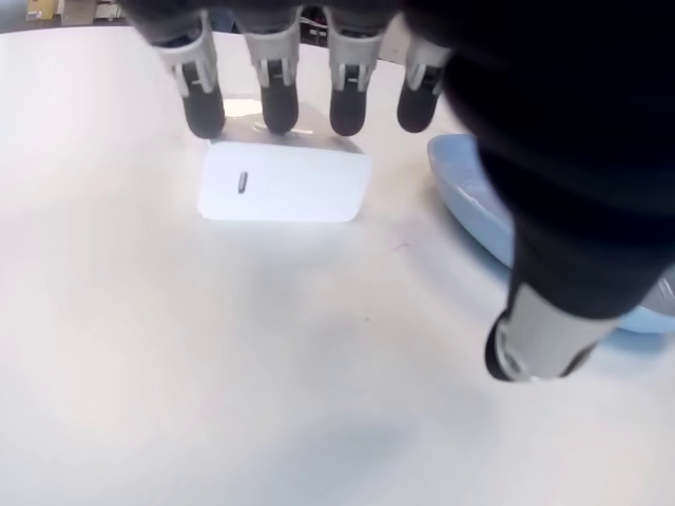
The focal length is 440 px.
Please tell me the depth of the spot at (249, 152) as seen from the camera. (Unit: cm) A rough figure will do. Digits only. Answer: 15
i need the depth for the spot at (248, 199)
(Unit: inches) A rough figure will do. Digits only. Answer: 7
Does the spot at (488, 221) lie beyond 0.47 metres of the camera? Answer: No
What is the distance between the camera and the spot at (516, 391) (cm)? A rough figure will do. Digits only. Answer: 14
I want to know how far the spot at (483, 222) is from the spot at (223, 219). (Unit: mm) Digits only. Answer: 118
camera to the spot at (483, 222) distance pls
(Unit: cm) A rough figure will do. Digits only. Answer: 20
